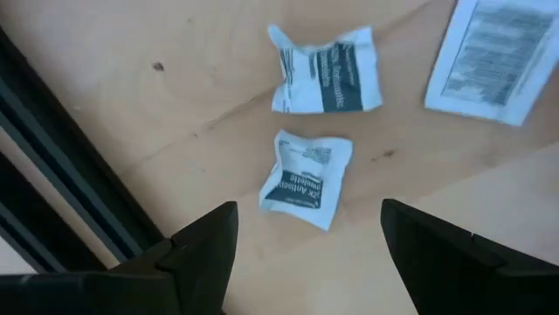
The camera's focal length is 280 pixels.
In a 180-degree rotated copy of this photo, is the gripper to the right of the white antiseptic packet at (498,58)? yes
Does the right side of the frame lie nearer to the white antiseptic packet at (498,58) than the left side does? yes
